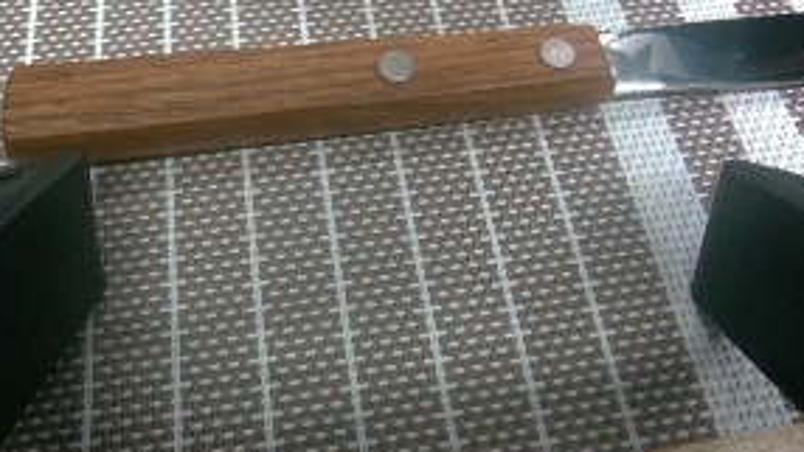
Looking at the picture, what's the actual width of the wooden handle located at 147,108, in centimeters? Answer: 1.5 cm.
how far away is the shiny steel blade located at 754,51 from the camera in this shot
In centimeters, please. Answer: 11.0 cm.
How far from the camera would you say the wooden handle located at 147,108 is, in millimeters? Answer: 94 mm.
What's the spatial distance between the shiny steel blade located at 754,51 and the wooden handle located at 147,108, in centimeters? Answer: 10.7 cm.
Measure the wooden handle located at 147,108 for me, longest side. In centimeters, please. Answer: 9.6 cm.
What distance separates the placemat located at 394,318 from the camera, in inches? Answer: 3.7 in.
